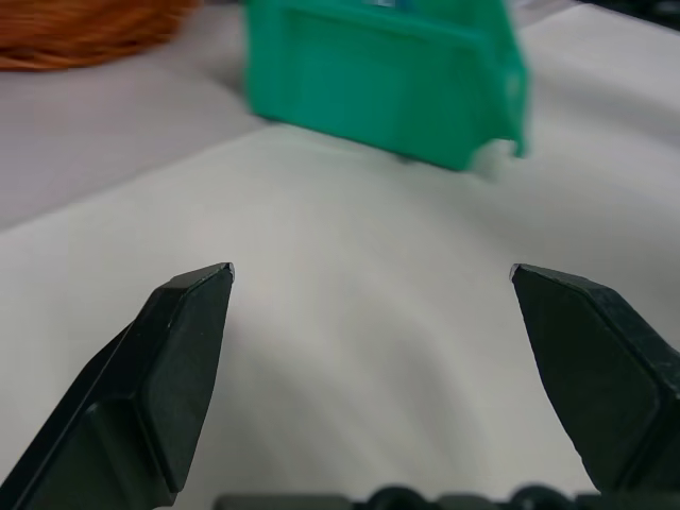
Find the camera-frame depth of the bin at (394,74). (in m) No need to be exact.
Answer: 0.21
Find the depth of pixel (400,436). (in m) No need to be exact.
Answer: 0.14
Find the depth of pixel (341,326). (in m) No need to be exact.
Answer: 0.16
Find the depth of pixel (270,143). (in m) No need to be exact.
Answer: 0.25
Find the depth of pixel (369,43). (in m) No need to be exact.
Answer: 0.20
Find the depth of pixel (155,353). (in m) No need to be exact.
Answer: 0.06
